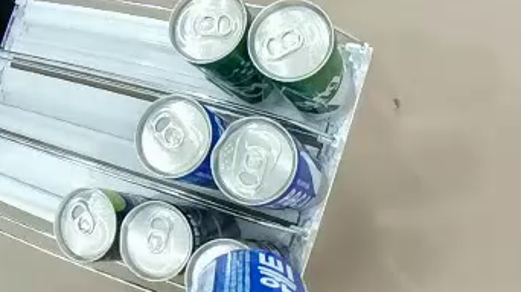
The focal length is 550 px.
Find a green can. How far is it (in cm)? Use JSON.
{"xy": [209, 19], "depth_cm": 32.5}
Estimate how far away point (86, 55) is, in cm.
50.2
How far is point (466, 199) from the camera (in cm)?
41.8
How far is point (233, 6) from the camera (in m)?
0.32
